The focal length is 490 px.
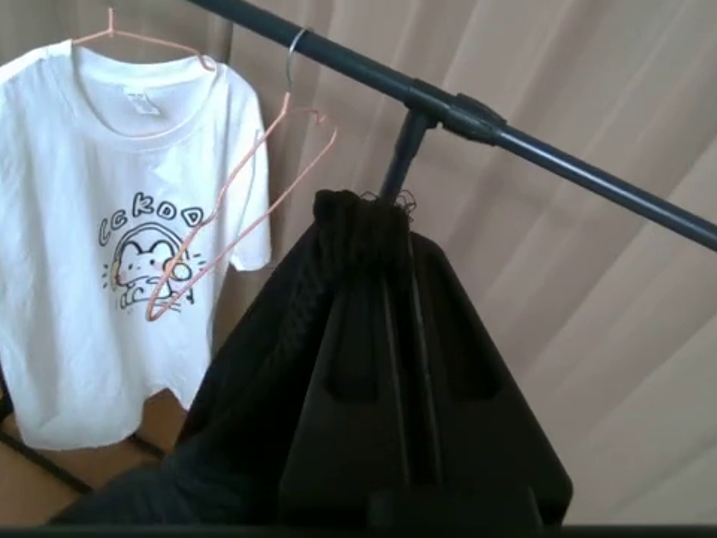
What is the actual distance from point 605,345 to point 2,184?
39.30 inches

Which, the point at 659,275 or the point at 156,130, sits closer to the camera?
the point at 156,130

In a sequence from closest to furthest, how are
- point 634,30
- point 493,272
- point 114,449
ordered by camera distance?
point 634,30, point 493,272, point 114,449

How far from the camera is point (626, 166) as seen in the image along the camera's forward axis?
751mm

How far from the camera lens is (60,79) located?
543 millimetres

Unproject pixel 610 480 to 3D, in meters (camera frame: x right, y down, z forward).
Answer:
(0.587, 0.493, 1.127)

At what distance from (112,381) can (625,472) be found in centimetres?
110.0

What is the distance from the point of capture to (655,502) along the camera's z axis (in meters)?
1.110

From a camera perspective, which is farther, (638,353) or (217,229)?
(638,353)

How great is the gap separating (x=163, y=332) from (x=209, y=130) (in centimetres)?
40.4

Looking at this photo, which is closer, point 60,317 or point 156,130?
point 156,130

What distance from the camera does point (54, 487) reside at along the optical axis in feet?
3.805

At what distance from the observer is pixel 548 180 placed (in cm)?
80.4

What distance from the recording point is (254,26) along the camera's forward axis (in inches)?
17.85

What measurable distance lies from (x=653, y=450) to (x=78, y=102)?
1.207m

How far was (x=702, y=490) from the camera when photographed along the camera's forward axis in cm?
103.6

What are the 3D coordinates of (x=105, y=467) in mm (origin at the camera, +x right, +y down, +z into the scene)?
(-642, 502, 1226)

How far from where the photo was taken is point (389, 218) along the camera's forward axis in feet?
0.400

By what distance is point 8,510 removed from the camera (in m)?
1.098

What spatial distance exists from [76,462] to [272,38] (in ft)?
3.975

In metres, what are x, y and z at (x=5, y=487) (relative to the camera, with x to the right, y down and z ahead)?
(-0.827, 0.513, 1.127)

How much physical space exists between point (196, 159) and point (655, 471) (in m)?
1.123

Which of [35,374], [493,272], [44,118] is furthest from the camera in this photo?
[493,272]
